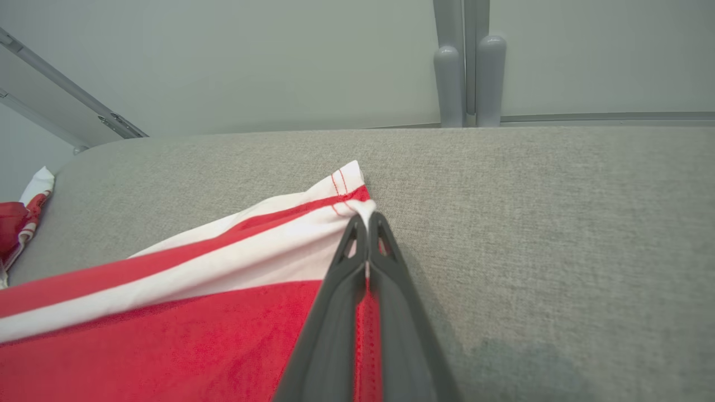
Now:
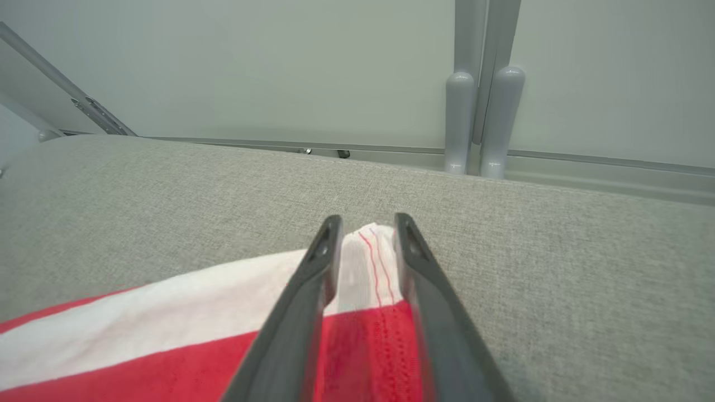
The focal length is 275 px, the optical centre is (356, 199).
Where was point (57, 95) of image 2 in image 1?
[85, 114]
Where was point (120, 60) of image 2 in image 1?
[138, 75]
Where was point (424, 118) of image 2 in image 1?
[417, 95]
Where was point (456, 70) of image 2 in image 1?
[440, 45]
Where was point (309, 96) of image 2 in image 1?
[310, 87]
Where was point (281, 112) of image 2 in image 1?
[286, 106]
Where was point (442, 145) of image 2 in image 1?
[438, 119]
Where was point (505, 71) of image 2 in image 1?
[486, 41]
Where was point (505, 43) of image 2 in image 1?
[483, 14]
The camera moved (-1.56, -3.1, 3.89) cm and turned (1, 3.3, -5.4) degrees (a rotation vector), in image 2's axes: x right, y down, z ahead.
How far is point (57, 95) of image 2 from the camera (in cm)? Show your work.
Match in image 1: (85, 114)
Lens distortion: too large to triangulate
Depth by eye ≈ 62.7 cm
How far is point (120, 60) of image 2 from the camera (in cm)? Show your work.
Match in image 1: (138, 75)
Lens distortion: too large to triangulate
Depth by eye ≈ 54.9 cm
